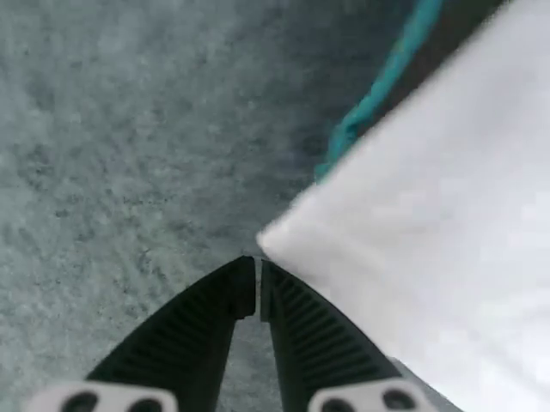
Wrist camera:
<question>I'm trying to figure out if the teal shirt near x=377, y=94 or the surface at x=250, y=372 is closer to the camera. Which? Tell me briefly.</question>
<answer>The teal shirt near x=377, y=94 is nearer the lens.</answer>
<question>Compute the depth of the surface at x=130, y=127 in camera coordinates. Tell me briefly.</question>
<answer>Estimated at 14.8 centimetres.</answer>
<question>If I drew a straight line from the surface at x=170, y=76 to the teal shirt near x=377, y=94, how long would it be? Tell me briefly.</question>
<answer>About 7.3 centimetres.</answer>
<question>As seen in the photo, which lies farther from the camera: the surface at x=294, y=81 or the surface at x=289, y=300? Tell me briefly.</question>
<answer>I think the surface at x=294, y=81.</answer>
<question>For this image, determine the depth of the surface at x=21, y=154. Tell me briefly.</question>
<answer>Roughly 15.5 centimetres.</answer>
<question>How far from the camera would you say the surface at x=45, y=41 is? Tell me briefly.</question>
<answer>Maybe 13.4 centimetres.</answer>
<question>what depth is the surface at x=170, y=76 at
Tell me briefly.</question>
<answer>Around 13.8 centimetres.</answer>
